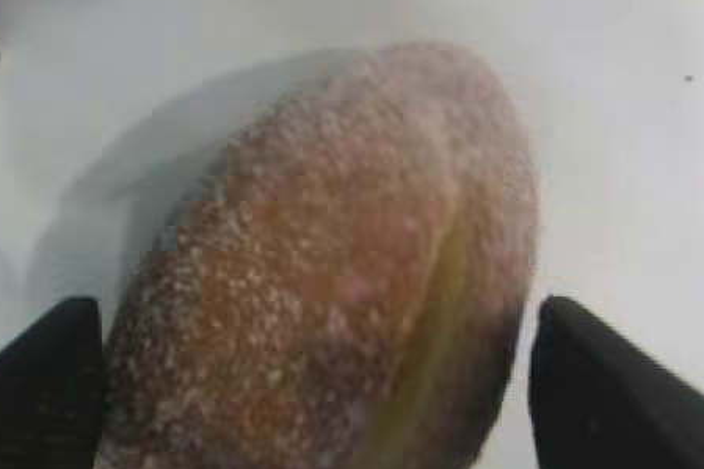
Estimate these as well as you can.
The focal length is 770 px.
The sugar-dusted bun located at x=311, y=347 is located 13 millimeters from the end effector's fingertips.
